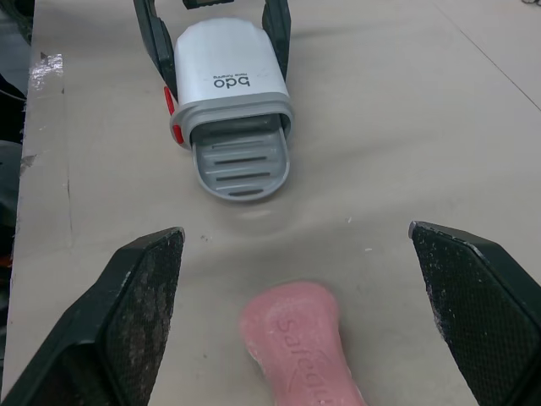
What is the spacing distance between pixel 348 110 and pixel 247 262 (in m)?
0.14

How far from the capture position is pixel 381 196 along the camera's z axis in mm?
211

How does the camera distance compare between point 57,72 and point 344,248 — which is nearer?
point 344,248

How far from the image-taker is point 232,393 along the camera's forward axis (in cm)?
14.6

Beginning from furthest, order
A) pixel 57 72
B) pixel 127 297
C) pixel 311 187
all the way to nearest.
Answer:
1. pixel 57 72
2. pixel 311 187
3. pixel 127 297

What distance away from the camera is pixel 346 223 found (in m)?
0.20

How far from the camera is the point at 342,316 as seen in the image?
16.6 centimetres

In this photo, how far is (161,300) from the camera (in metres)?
0.08

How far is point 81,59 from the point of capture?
10.73 inches

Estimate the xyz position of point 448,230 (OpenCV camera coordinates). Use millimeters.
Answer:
(46, 7, 86)

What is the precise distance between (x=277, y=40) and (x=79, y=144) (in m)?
0.15

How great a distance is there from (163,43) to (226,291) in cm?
15.4

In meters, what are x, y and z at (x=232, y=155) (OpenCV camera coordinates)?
(-0.024, -0.029, 0.196)

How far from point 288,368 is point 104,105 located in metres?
0.22

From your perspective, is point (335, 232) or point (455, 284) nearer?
point (455, 284)

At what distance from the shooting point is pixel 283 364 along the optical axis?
0.13 m

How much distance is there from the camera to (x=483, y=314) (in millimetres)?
68

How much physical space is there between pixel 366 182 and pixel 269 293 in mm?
107

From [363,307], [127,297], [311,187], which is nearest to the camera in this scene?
[127,297]

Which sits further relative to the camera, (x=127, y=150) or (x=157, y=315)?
(x=127, y=150)

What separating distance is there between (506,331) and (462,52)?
0.34 meters

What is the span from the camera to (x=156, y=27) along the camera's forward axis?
0.20 meters

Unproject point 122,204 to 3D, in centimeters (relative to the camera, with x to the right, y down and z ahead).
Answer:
(-9.1, 0.0, 20.0)
